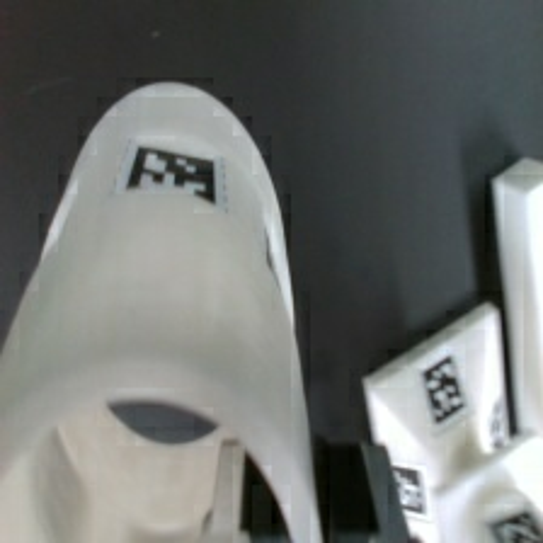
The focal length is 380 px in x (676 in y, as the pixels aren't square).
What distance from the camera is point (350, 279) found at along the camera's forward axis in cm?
24.3

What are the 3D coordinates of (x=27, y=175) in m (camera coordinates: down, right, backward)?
(-0.029, -0.138, -0.215)

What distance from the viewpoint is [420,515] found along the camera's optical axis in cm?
25.9

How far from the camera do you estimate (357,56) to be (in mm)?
222

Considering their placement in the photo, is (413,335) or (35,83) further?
(413,335)

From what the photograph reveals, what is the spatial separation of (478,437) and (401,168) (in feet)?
0.343

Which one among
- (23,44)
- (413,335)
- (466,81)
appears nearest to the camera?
(23,44)

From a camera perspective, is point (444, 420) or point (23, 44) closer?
point (23, 44)

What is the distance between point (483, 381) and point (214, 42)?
20.0 cm

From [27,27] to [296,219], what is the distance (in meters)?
0.158

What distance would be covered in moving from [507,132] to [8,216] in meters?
0.298

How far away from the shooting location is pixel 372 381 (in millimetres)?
252

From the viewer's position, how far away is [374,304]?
0.813ft

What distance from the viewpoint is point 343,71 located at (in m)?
0.223

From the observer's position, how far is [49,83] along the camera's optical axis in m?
0.208

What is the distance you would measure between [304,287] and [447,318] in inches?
3.82

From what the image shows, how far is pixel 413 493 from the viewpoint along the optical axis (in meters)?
0.254

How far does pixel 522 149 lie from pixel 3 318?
1.052ft

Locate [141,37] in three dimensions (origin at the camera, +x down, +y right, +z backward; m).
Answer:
(-0.070, -0.073, -0.209)

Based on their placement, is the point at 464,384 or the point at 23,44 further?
the point at 464,384

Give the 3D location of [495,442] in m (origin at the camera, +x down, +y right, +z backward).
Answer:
(0.064, 0.143, -0.249)

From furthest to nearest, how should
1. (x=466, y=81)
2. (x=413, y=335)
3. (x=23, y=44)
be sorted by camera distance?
1. (x=413, y=335)
2. (x=466, y=81)
3. (x=23, y=44)

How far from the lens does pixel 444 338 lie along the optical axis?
249 millimetres
